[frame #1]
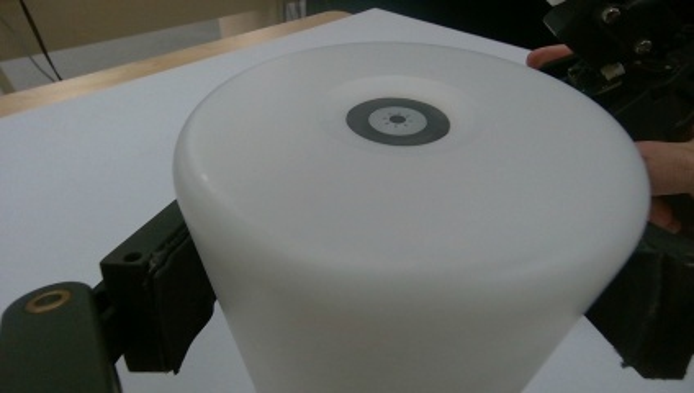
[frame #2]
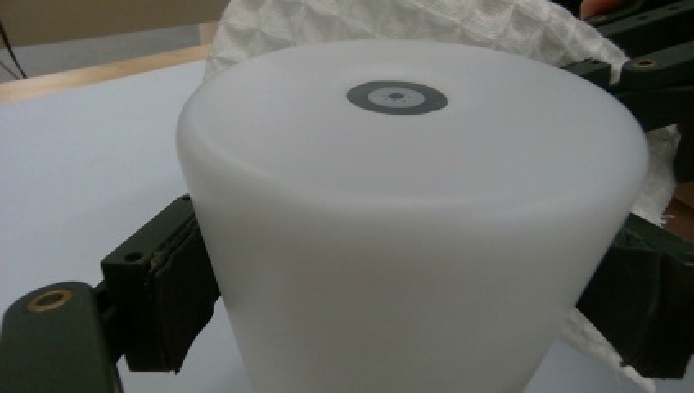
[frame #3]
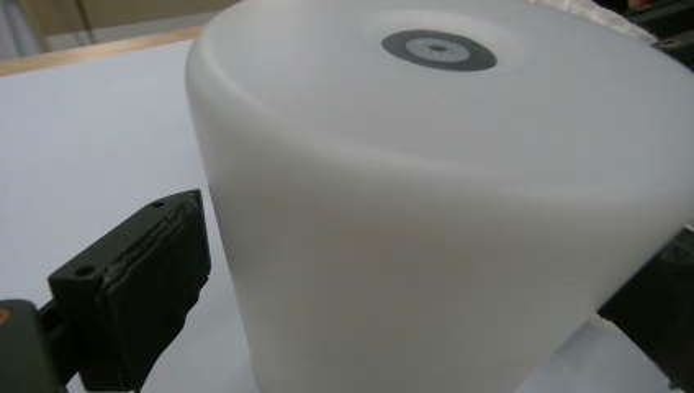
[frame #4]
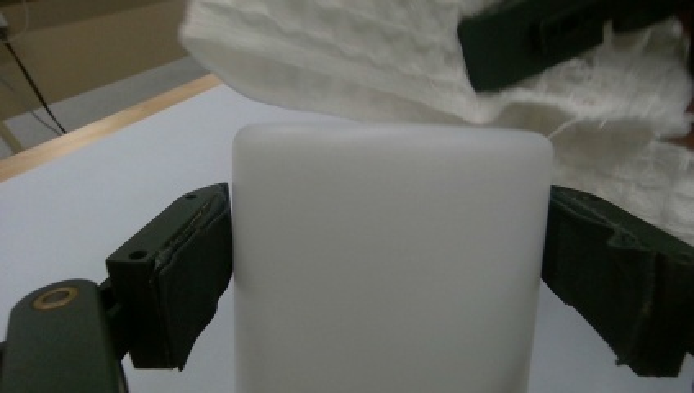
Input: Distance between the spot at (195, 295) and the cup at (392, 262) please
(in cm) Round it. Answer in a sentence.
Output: The real-world distance between the spot at (195, 295) and the cup at (392, 262) is approximately 4 centimeters.
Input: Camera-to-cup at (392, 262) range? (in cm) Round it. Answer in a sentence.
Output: The camera sees the cup at (392, 262) at a depth of 7 centimeters.
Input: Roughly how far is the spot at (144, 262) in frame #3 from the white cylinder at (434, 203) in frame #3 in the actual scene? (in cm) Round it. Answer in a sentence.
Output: The straight-line distance between the spot at (144, 262) in frame #3 and the white cylinder at (434, 203) in frame #3 is 5 centimeters.
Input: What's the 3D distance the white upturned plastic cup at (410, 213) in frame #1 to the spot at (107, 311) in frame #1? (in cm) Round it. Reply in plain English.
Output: Straight-line distance, the white upturned plastic cup at (410, 213) in frame #1 to the spot at (107, 311) in frame #1: 6 centimeters.
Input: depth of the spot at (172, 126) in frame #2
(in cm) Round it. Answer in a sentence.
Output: In camera coordinates, the spot at (172, 126) in frame #2 has a depth of 30 centimeters.
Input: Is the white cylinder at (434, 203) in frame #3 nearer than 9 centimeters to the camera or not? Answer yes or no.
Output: Yes.
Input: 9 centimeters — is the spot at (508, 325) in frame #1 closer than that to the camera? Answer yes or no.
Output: Yes.
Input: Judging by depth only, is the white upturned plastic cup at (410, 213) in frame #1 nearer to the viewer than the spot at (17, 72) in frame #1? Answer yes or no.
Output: Yes.
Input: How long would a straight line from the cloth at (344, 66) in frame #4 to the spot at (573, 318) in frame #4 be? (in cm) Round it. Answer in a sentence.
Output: The spot at (573, 318) in frame #4 lies at a distance from the cloth at (344, 66) in frame #4 of about 17 centimeters.
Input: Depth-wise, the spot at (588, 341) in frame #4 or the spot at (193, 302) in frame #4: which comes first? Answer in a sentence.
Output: Of the spot at (588, 341) in frame #4 and the spot at (193, 302) in frame #4, the camera is closer to the spot at (193, 302) in frame #4.
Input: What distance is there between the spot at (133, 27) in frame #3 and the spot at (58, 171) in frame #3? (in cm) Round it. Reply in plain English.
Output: Straight-line distance, the spot at (133, 27) in frame #3 to the spot at (58, 171) in frame #3: 147 centimeters.
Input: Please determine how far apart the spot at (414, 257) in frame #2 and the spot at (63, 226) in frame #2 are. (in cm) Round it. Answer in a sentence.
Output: The real-world distance between the spot at (414, 257) in frame #2 and the spot at (63, 226) in frame #2 is approximately 23 centimeters.
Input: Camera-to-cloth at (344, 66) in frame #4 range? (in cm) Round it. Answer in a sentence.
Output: Seen from the camera, the cloth at (344, 66) in frame #4 lies at a depth of 11 centimeters.
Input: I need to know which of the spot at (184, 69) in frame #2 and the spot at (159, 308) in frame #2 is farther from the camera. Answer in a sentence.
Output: Of the spot at (184, 69) in frame #2 and the spot at (159, 308) in frame #2, the one with the larger depth is the spot at (184, 69) in frame #2.
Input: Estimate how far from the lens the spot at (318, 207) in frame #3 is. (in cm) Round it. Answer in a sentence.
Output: The photo places the spot at (318, 207) in frame #3 at a depth of 5 centimeters.
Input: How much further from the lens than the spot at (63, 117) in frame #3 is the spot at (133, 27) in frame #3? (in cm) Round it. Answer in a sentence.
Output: Along the optical axis, the spot at (133, 27) in frame #3 is offset behind the spot at (63, 117) in frame #3 by 111 centimeters.
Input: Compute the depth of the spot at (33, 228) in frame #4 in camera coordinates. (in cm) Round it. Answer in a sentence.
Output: The distance from the camera to the spot at (33, 228) in frame #4 is 26 centimeters.
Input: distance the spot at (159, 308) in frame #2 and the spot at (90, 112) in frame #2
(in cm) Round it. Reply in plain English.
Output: Straight-line distance, the spot at (159, 308) in frame #2 to the spot at (90, 112) in frame #2: 31 centimeters.
